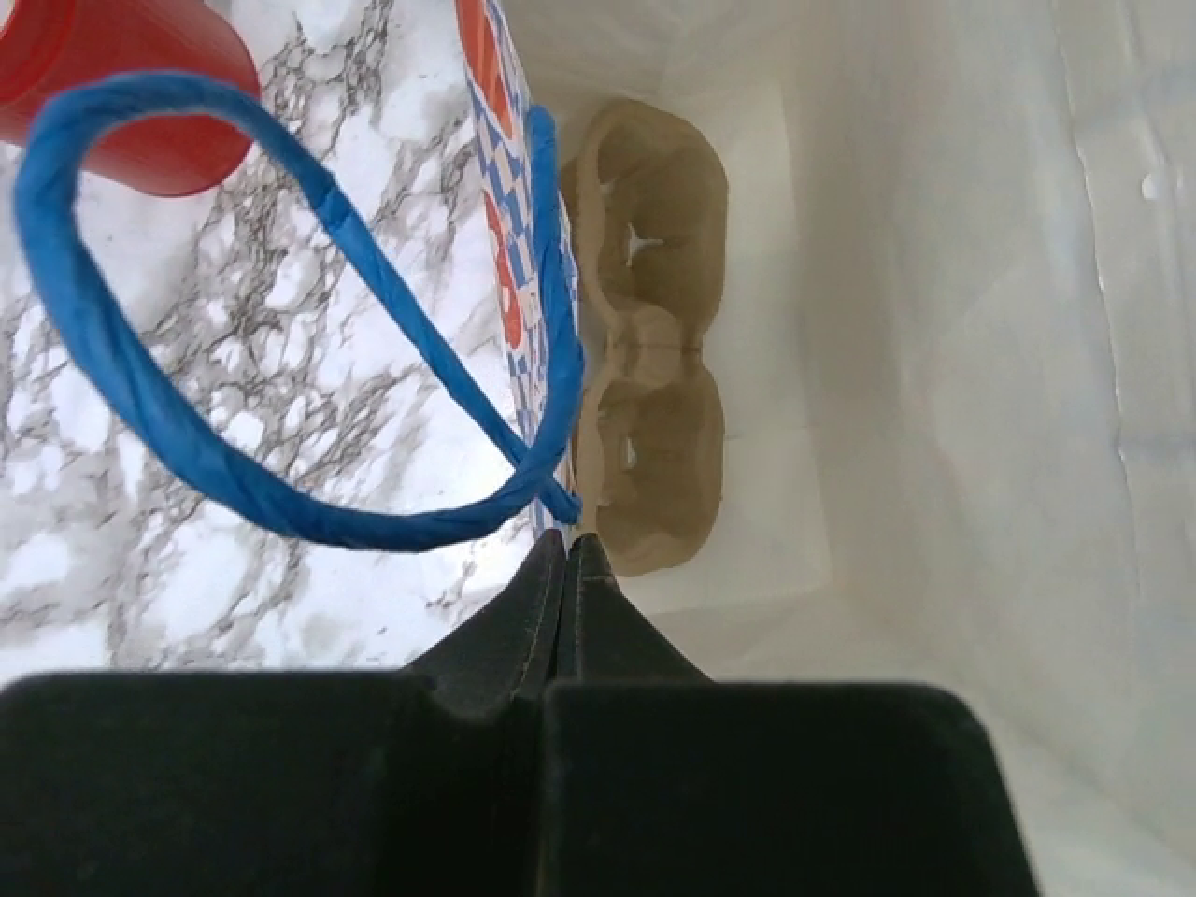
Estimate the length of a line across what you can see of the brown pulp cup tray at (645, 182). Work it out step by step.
Physical size ~ 23.5 cm
Edge pixels: (640, 104), (662, 567)
Apparent size = sqrt((662 - 640)**2 + (567 - 104)**2) = 464 px
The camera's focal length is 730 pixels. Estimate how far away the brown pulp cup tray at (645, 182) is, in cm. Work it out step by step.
Depth = focal length * physical size / apparent size = 730 * 23.5 / 464 = 37.0 cm
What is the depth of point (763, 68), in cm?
38.0
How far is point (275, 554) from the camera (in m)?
0.430
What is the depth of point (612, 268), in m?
0.383
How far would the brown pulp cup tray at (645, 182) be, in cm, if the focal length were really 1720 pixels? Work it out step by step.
Depth = focal length * physical size / apparent size = 1720 * 23.5 / 464 = 87.1 cm
